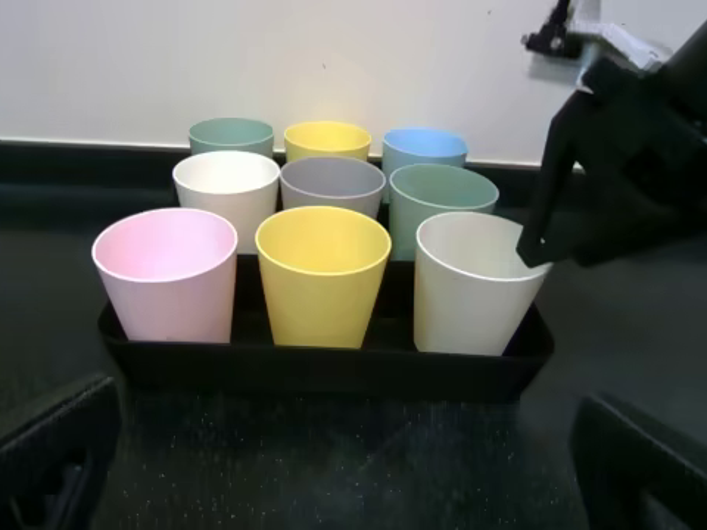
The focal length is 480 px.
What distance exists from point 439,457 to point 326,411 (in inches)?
2.80

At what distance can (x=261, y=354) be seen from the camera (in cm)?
26.9

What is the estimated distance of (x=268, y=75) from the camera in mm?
474

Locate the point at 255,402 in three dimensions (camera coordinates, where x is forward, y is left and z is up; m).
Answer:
(0.293, 0.061, -0.086)

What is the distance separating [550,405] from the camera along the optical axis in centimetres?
31.9

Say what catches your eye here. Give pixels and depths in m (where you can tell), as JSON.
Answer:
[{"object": "yellow cup", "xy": [321, 273]}, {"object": "black tray", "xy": [317, 367], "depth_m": 0.278}, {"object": "white cup", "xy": [472, 287], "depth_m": 0.271}, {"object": "pink cup", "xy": [167, 273]}]

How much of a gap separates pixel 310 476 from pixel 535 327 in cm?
16.8

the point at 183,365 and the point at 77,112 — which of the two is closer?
the point at 183,365

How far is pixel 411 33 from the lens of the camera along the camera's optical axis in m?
0.459

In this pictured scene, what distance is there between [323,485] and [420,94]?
1.264 feet

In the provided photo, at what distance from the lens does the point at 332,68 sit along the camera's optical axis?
18.59 inches

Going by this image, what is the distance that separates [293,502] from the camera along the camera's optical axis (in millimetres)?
242

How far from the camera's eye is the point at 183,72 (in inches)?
18.44

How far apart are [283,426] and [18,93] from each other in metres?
0.450

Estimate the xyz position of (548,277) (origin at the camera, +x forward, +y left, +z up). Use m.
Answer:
(0.454, -0.180, -0.012)

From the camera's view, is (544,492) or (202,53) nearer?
(544,492)

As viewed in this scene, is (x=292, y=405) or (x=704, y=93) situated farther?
(x=292, y=405)

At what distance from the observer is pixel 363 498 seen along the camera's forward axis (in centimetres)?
25.0
